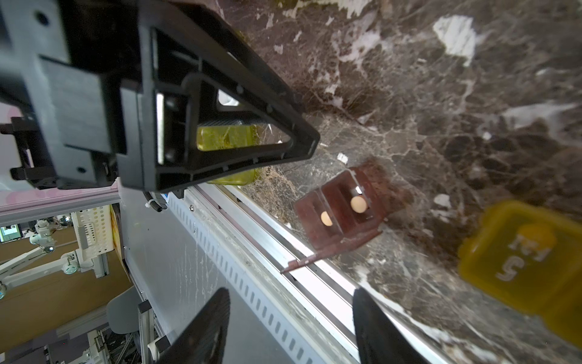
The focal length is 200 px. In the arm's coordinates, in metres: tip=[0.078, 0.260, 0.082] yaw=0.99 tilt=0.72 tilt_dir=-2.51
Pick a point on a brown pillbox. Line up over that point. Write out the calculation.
Brown pillbox: pixel (343, 207)
Going straight down, the gripper lands at: (355, 235)
Gap right in the image: about -0.003 m
Gap up in the image: about 0.026 m
Image right, in the arm's axes = (cos(yaw), sin(yaw)) = (cos(0.99), sin(0.99)) = (0.549, 0.836)
Image up, in the arm's axes = (-sin(yaw), cos(yaw)) = (-0.836, 0.549)
Move = gap right * image right + gap up * image up = -0.003 * (0.549, 0.836) + 0.026 * (-0.836, 0.549) = (-0.023, 0.012) m
Goal = tip + move = (0.078, 0.260) + (-0.023, 0.012) = (0.055, 0.272) m
Distance to move = sqrt((-0.023)^2 + 0.012^2) = 0.026 m
Lined up to begin with (within 0.02 m)? 0.026 >= 0.02, so no
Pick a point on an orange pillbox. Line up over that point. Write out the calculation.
Orange pillbox: pixel (519, 255)
Going straight down, the gripper lands at: (355, 235)
Gap right in the image: about 0.076 m
Gap up in the image: about 0.026 m, ignoring height (the point only appears below the landing spot because of the viewpoint)
Image right, in the arm's axes = (cos(yaw), sin(yaw)) = (cos(0.99), sin(0.99)) = (0.549, 0.836)
Image up, in the arm's axes = (-sin(yaw), cos(yaw)) = (-0.836, 0.549)
Move = gap right * image right + gap up * image up = 0.076 * (0.549, 0.836) + 0.026 * (-0.836, 0.549) = (0.020, 0.078) m
Goal = tip + move = (0.078, 0.260) + (0.020, 0.078) = (0.098, 0.338) m
Distance to move = sqrt(0.020^2 + 0.078^2) = 0.081 m
Lined up to begin with (within 0.02 m)? 0.081 >= 0.02, so no
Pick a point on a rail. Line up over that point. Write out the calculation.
Rail: pixel (283, 240)
Going straight down, the gripper lands at: (355, 235)
Gap right in the image: about -0.071 m
Gap up in the image: about -0.028 m
Image right, in the arm's axes = (cos(yaw), sin(yaw)) = (cos(0.99), sin(0.99)) = (0.549, 0.836)
Image up, in the arm's axes = (-sin(yaw), cos(yaw)) = (-0.836, 0.549)
Move = gap right * image right + gap up * image up = -0.071 * (0.549, 0.836) + (-0.028) * (-0.836, 0.549) = (-0.016, -0.075) m
Goal = tip + move = (0.078, 0.260) + (-0.016, -0.075) = (0.062, 0.185) m
Distance to move = sqrt((-0.016)^2 + (-0.075)^2) = 0.077 m
Lined up to begin with (within 0.02 m)? 0.077 >= 0.02, so no
